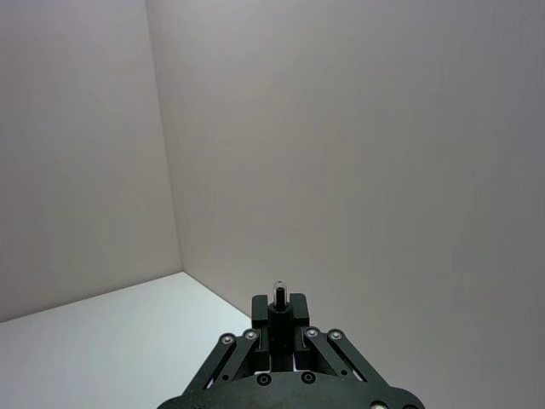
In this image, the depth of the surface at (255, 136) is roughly 52 cm.
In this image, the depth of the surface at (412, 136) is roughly 31 cm.
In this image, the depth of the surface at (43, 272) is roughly 75 cm.
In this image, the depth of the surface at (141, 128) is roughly 84 cm.
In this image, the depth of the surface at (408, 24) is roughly 29 cm.
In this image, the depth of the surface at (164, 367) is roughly 52 cm.
